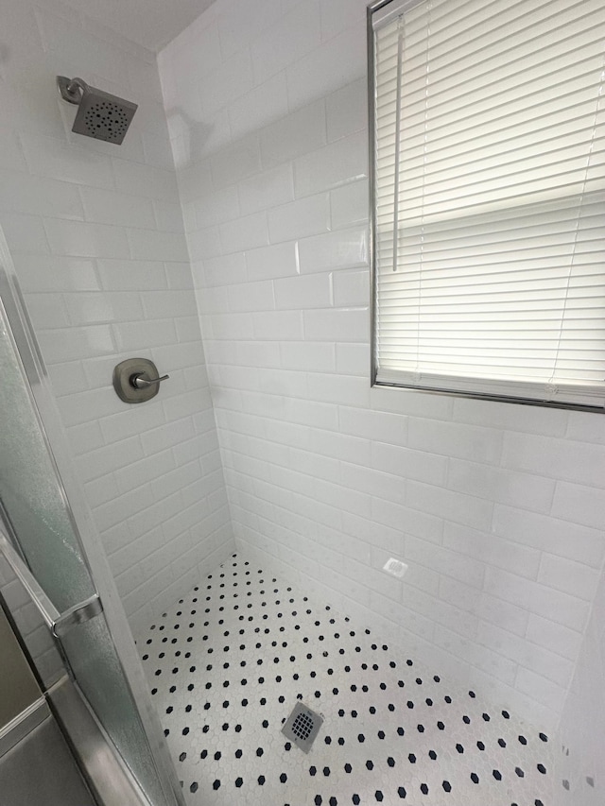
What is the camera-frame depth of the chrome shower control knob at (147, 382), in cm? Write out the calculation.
Opposite edges: (130, 379), (169, 379)
Actual size across the line of sight ≈ 15.2 cm
Size in pixels = 169 − 130 = 39 px
Focal length ≈ 330 px
Distance from the camera = focal length × actual size / size in pixels = 330 × 15.2 / 39 = 128.6 cm
